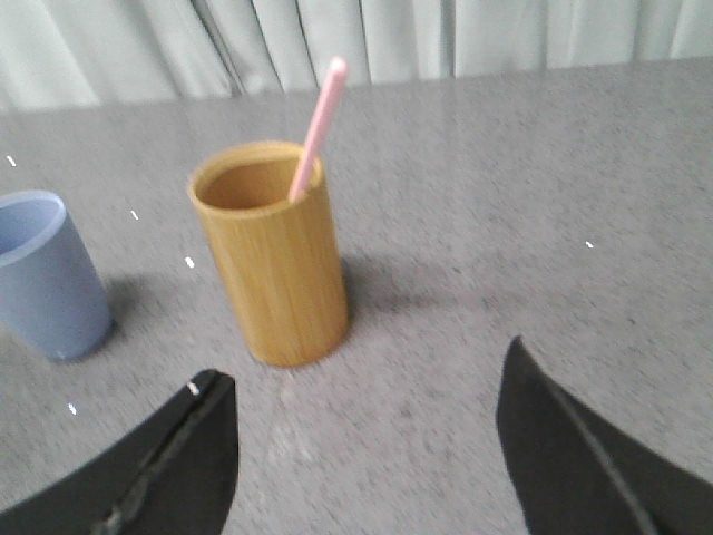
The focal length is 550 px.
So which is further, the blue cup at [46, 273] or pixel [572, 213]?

pixel [572, 213]

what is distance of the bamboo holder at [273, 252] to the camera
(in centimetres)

31.7cm

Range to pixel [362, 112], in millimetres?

670mm

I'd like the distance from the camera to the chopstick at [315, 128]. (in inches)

10.9in

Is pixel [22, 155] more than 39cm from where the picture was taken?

yes

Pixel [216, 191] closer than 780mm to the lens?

yes

